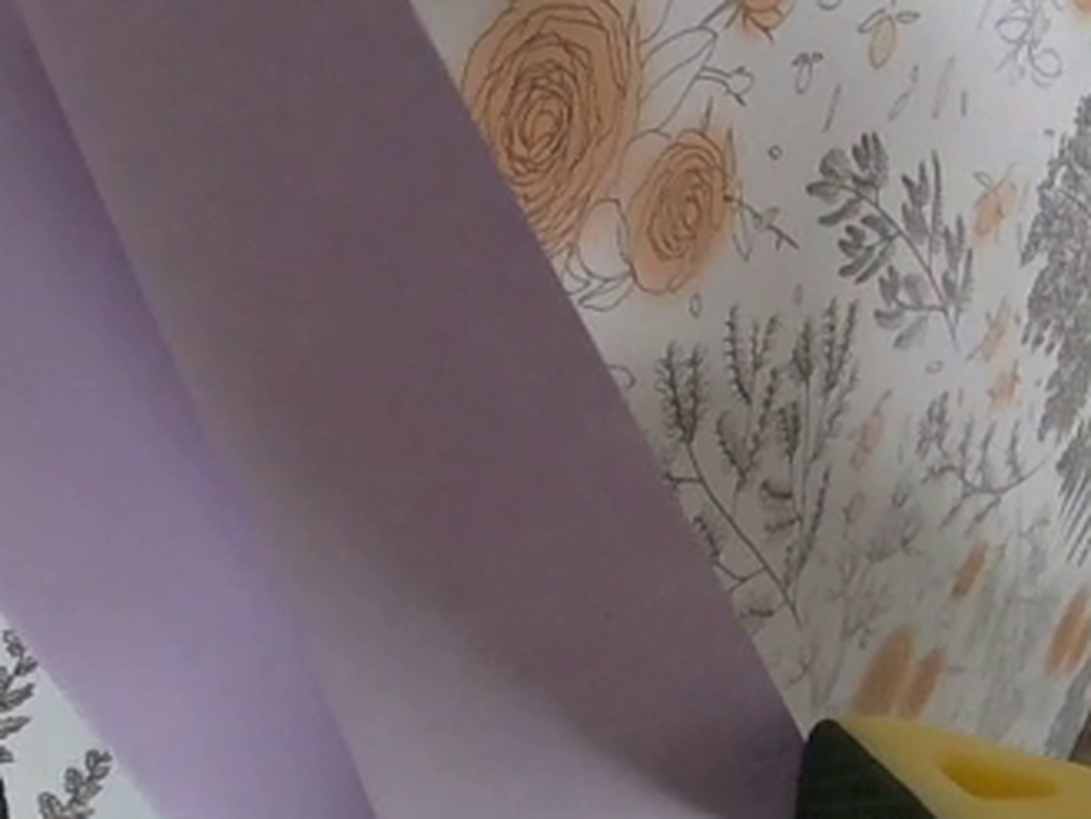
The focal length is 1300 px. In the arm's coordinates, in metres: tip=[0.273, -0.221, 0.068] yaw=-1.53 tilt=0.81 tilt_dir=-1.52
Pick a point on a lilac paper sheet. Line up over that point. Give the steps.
Lilac paper sheet: at (323, 518)
Spot straight below the gripper: (44, 528)
Error right in the image: about 0.011 m
Error up in the image: about 0.009 m
Image right, in the arm's axes = (cos(yaw), sin(yaw)) = (cos(-1.53), sin(-1.53)) = (0.041, -0.999)
Image up, in the arm's axes = (-sin(yaw), cos(yaw)) = (0.999, 0.041)
Move = error right * image right + error up * image up = 0.011 * (0.041, -0.999) + 0.009 * (0.999, 0.041) = (0.009, -0.011) m
New position = tip + move = (0.273, -0.221) + (0.009, -0.011) = (0.282, -0.232) m
Distance to move = sqrt(0.009^2 + (-0.011)^2) = 0.014 m
Lined up before moving (within 0.02 m)? 0.014 < 0.02, so yes
